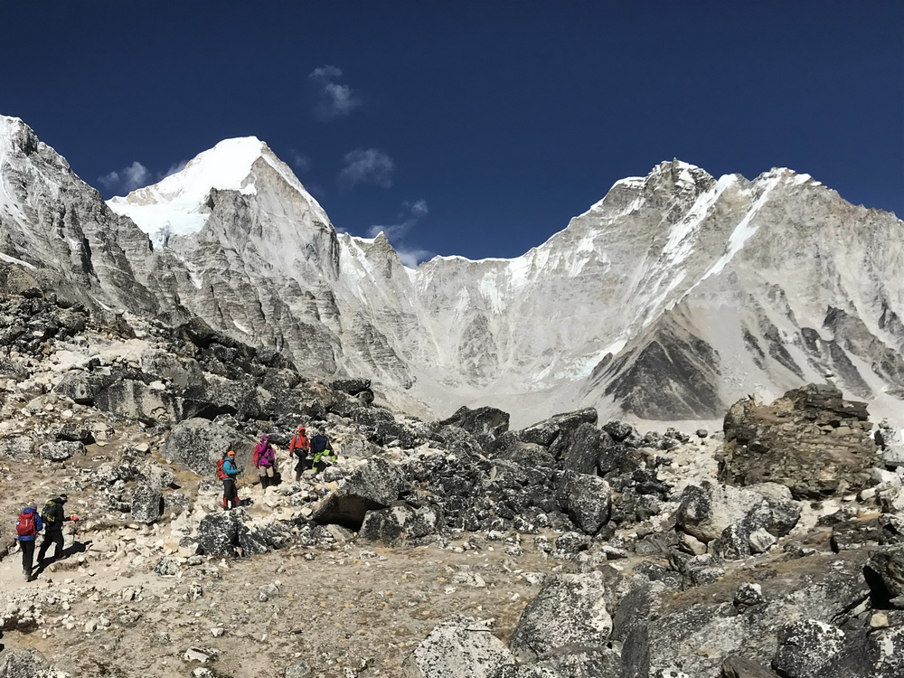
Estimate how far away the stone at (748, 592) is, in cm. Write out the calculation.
Edge pixels: (733, 599), (763, 599)
Real size ~ 34.7 cm
Size in the image = 763 - 733 = 30 px
Focal length ~ 610 px
Depth = focal length * real size / size in the image = 610 * 34.7 / 30 = 705.6 cm
